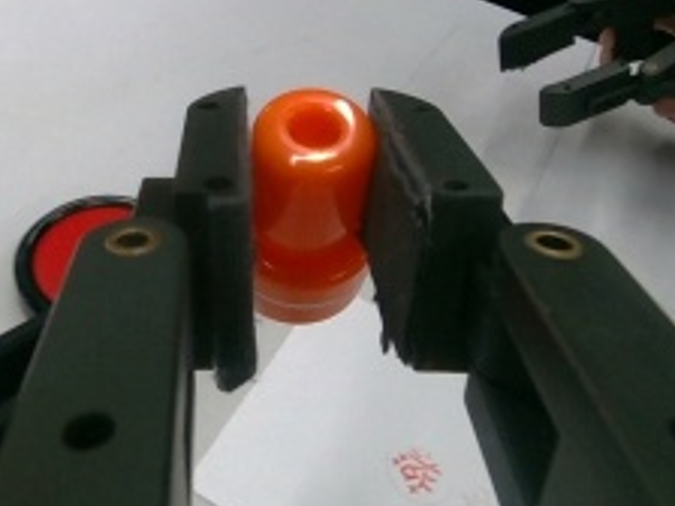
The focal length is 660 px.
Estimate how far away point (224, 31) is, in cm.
40.5
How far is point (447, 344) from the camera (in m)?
0.09
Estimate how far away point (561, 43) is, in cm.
34.0
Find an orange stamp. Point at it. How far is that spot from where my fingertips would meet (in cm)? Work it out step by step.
Where the fingertips would meet: pixel (291, 179), depth ≈ 10.8 cm
Orange stamp: pixel (308, 206), depth ≈ 10.3 cm
Ahead = object depth − fingertip depth = 10.3 − 10.8 = -0.5 cm
Right of the fingertips ≈ 0.3 cm
Down from the fingertips ≈ 0.4 cm
Total distance = √(ahead² + right² + down²) = √((-0.5)² + 0.3² + 0.4²) = 0.7 cm
